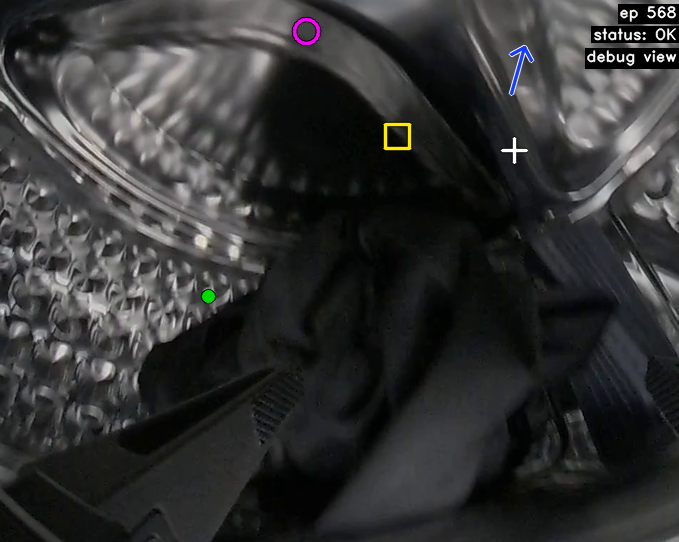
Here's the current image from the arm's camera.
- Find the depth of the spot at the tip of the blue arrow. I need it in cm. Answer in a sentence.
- It's roughly 14 cm from the lens.
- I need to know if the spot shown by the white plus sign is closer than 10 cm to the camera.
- No
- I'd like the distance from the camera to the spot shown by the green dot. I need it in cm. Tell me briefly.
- Depth: 28 cm.
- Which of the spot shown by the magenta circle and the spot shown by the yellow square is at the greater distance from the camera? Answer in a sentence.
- That's the spot shown by the yellow square.
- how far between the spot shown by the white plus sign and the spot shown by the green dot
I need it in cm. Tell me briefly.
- ~24 cm
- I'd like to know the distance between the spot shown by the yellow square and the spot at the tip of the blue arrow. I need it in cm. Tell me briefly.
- Roughly 9 cm in a straight line.
